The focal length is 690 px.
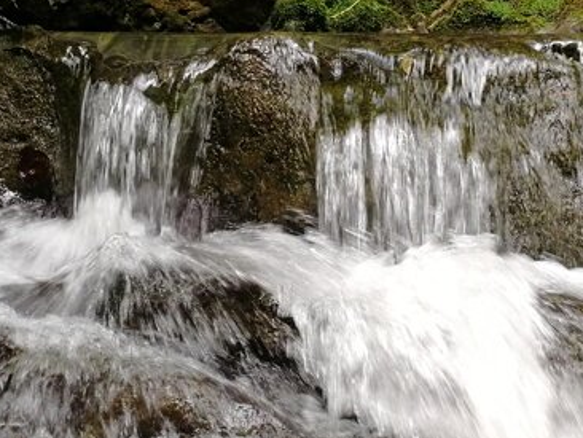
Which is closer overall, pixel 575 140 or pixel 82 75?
pixel 575 140

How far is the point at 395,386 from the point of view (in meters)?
2.95

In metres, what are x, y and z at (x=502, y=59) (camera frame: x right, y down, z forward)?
(1.27, -0.96, 4.21)

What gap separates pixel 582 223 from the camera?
13.0 ft

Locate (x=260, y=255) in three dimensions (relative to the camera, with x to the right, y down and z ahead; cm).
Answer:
(-17, 20, 380)

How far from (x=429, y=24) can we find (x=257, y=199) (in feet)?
9.00

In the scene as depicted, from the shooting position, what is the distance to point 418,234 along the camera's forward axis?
13.5ft

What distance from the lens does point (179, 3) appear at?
22.8ft

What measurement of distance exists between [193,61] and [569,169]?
2.47 metres

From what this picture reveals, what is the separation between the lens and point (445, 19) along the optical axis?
232 inches

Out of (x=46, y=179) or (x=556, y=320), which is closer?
(x=556, y=320)

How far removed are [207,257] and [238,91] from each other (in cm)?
114

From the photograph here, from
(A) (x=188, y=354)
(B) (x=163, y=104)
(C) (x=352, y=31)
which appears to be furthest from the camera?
(C) (x=352, y=31)

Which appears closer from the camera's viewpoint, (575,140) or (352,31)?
(575,140)

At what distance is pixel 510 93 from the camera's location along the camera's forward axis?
4.18 metres

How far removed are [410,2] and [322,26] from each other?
845 millimetres

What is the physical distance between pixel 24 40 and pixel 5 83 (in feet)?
1.87

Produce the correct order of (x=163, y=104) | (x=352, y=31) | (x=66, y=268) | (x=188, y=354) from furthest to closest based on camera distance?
(x=352, y=31)
(x=163, y=104)
(x=66, y=268)
(x=188, y=354)

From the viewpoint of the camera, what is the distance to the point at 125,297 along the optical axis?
3339 mm

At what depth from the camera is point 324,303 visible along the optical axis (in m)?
3.32

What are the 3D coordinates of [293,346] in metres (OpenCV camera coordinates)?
(0.01, 0.57, 3.16)

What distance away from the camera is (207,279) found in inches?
136

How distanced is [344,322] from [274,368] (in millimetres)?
378
